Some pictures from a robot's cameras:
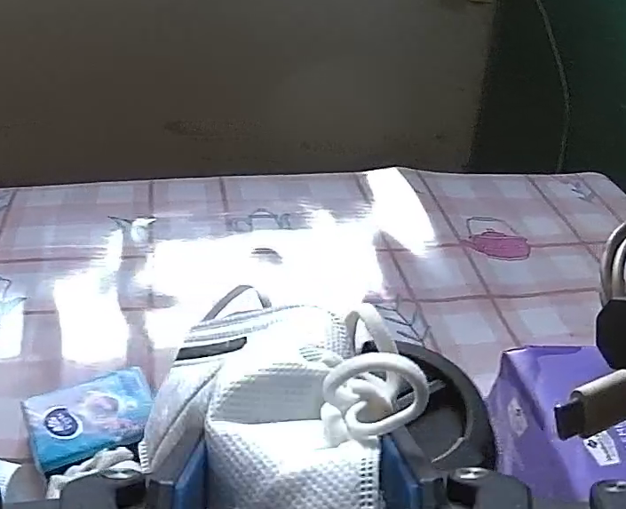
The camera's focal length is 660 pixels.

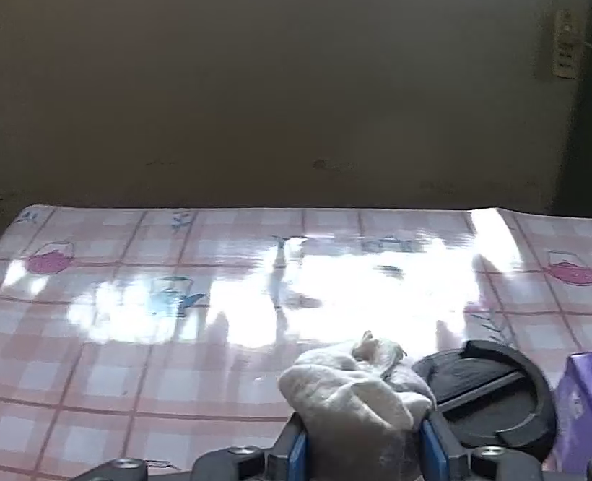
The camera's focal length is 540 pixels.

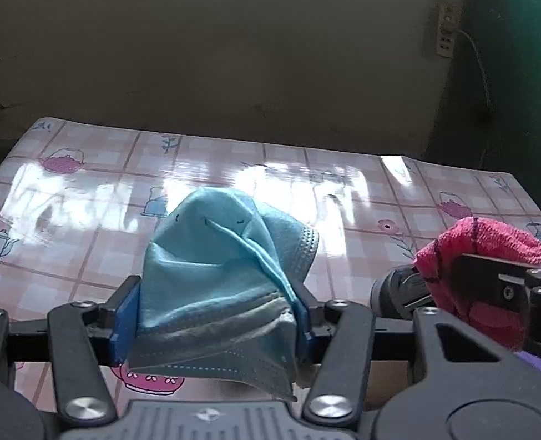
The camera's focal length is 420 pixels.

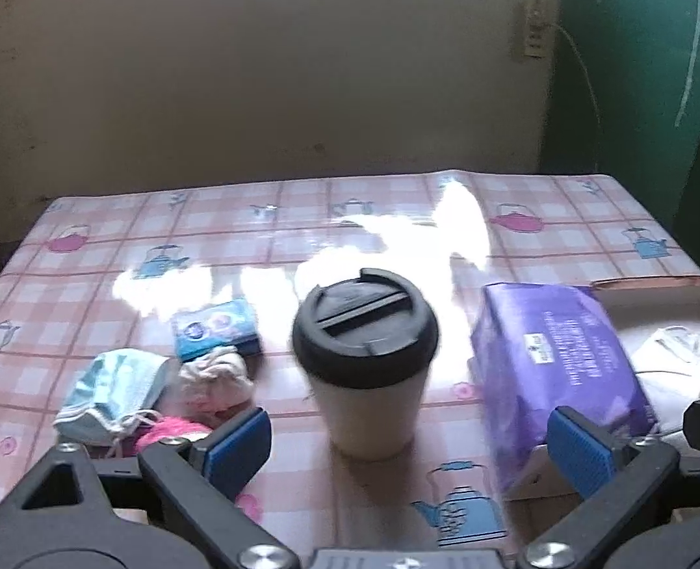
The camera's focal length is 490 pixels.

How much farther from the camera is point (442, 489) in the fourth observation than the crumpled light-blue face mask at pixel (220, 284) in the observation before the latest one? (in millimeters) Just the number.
163
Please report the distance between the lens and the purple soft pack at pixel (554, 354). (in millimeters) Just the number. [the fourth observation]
290
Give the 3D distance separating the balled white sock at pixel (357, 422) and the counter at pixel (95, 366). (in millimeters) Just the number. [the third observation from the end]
350
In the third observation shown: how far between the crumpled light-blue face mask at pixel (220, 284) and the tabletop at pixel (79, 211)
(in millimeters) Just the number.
369
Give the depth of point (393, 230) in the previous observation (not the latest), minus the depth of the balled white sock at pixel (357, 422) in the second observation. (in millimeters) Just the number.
396
